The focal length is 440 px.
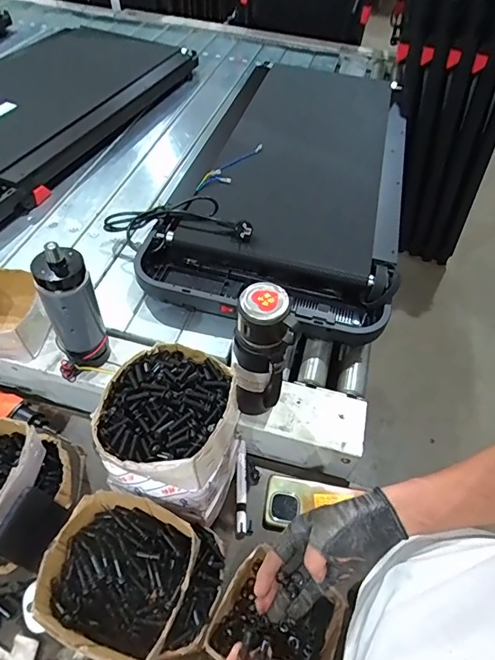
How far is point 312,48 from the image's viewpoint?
1.623 meters

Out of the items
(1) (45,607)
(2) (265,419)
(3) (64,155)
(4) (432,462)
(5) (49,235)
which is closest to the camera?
(1) (45,607)

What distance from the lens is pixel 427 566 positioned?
41.2cm

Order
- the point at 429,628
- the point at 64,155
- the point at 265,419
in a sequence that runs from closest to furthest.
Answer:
the point at 429,628 → the point at 265,419 → the point at 64,155

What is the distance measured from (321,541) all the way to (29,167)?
3.111ft

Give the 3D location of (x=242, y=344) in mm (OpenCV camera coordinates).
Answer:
(-7, 19, 578)

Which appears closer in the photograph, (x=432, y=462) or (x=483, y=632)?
(x=483, y=632)

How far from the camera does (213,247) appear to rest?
0.863 m

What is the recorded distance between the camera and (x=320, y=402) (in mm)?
725

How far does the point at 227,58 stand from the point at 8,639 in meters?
1.690

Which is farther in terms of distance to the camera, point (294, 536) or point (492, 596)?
point (294, 536)

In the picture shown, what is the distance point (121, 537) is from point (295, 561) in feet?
0.683

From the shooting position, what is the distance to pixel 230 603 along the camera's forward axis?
1.941 feet

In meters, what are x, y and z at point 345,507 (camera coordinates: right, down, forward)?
(0.104, 0.187, 0.461)

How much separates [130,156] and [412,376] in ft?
3.999

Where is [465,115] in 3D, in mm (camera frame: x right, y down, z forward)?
(782, -771, 1574)

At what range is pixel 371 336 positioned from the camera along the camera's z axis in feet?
2.518

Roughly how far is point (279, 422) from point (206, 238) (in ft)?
1.266

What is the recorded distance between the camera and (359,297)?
837 millimetres

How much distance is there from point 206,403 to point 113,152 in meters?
0.900

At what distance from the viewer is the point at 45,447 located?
25.45 inches

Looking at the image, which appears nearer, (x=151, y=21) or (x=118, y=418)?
(x=118, y=418)

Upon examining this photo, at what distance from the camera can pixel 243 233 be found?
0.834 metres
